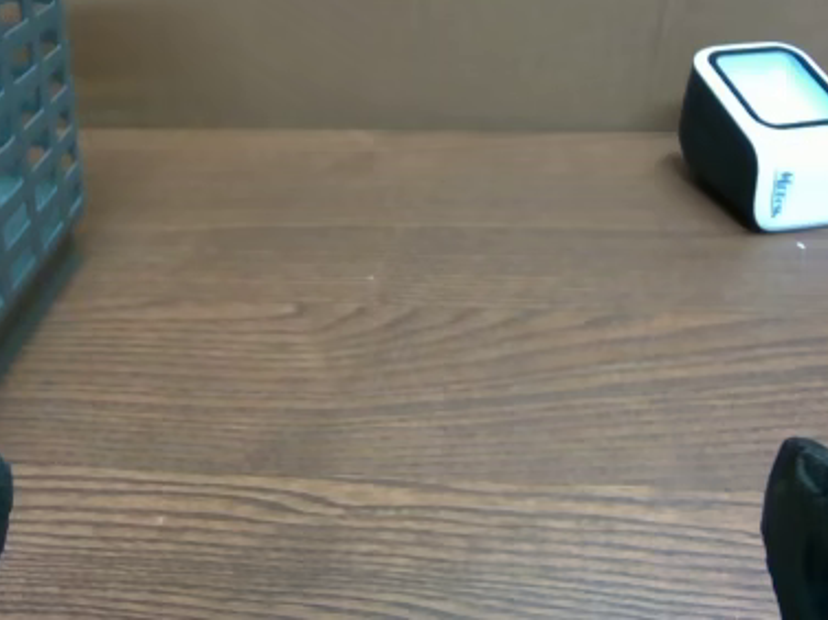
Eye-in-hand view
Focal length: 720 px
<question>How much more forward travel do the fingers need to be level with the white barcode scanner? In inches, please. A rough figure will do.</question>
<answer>roughly 14 inches</answer>
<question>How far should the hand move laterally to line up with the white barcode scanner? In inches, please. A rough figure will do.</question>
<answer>10 inches to the right</answer>
